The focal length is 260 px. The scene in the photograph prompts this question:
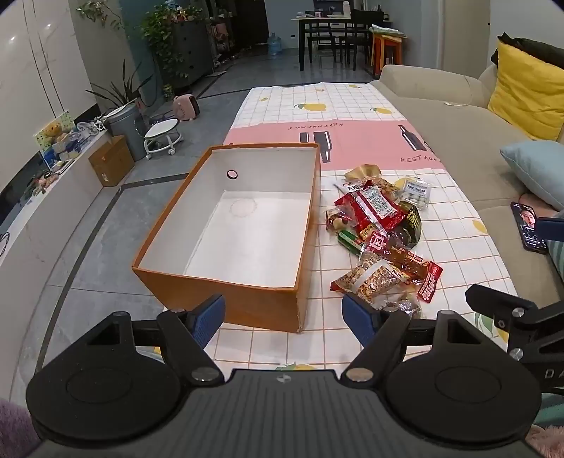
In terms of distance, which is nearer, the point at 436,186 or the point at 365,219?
the point at 365,219

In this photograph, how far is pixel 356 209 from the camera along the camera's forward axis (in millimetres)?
441

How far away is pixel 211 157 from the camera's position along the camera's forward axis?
1.582 feet

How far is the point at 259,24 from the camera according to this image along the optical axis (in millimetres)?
4115

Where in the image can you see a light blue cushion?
(535, 169)

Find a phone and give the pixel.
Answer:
(529,225)

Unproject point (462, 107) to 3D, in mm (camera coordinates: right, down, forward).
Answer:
(766, -550, 833)

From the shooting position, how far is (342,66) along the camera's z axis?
3008 millimetres

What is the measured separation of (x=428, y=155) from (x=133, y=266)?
68.0cm

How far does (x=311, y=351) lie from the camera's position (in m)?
0.316

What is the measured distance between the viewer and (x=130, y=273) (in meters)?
0.958

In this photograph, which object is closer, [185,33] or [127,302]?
[127,302]

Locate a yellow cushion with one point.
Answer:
(521, 94)

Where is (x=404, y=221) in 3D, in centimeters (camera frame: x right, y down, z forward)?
(20.1, -2.4, 40.4)

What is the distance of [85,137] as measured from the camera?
1353mm

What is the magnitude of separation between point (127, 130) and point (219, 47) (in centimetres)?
392.7

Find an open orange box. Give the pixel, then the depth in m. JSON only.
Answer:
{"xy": [246, 306], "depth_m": 0.296}

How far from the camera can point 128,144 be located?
1.529 meters

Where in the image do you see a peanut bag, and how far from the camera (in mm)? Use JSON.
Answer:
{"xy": [370, 278], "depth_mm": 323}

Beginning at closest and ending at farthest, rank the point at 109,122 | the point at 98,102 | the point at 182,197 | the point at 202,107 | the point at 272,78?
the point at 182,197 → the point at 109,122 → the point at 98,102 → the point at 202,107 → the point at 272,78

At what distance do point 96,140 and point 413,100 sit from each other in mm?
1876

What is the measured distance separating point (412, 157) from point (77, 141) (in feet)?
6.184

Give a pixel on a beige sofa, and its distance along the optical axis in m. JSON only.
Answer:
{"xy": [440, 148], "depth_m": 0.620}
